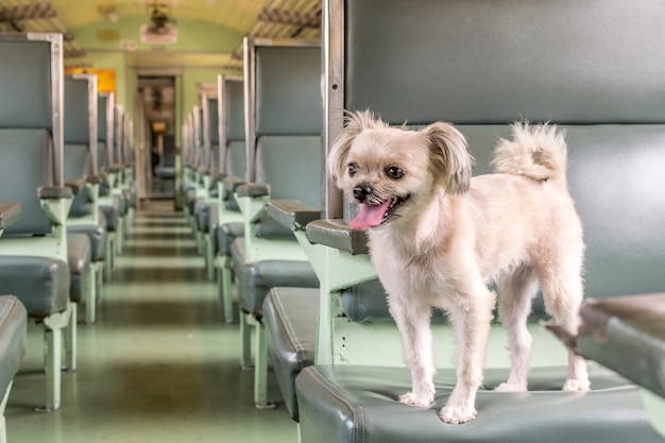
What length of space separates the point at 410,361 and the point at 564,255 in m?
0.41

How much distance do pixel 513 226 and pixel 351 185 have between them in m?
0.39

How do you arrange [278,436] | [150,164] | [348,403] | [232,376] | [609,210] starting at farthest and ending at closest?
[150,164], [232,376], [278,436], [609,210], [348,403]

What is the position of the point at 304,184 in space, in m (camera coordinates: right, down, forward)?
(-0.13, -0.17, 3.93)

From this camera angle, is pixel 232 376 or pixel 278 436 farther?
pixel 232 376

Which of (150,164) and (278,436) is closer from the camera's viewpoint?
(278,436)

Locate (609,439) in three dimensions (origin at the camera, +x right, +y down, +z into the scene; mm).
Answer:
(477, 375, 1494)

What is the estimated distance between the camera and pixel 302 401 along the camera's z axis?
68.0 inches

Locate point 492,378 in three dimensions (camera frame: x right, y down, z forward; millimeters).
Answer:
(346, 341, 1878)

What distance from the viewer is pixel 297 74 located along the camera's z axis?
3971 mm

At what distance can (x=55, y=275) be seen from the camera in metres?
3.03

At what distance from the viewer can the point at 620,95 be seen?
2201 millimetres

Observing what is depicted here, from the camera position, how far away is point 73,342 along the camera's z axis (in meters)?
3.66

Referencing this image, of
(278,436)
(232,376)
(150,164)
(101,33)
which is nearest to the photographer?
(278,436)

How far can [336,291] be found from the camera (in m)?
2.00

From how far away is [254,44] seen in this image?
3975mm

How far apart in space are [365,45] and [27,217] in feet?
5.90

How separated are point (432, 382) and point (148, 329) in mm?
3193

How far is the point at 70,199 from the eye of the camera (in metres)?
3.37

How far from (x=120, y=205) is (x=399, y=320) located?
19.7ft

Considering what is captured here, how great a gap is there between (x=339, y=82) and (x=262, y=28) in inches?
457

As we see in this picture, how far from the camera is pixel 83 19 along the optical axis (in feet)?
52.6

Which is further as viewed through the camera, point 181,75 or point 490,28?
point 181,75
